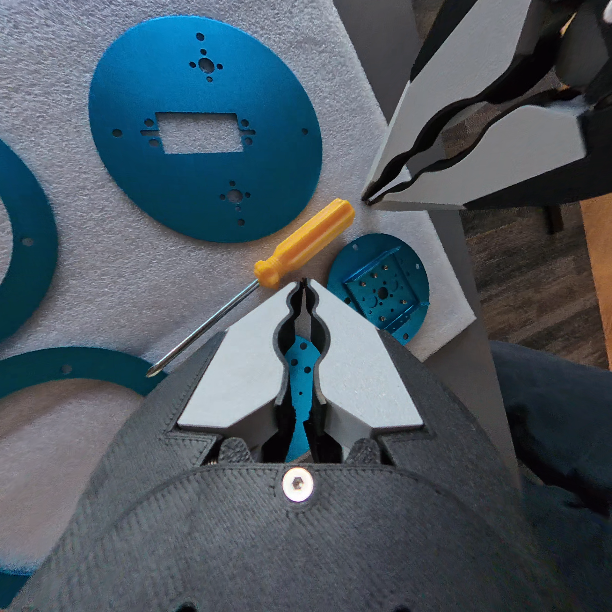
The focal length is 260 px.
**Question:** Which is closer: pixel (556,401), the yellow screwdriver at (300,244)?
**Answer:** yellow screwdriver at (300,244)

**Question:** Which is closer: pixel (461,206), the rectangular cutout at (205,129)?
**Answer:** pixel (461,206)

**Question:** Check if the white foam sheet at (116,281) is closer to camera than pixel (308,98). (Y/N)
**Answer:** Y.

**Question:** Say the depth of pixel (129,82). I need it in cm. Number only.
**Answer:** 13

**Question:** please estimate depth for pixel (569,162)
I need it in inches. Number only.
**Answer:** 3

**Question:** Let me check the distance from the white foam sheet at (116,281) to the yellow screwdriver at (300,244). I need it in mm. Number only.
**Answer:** 96

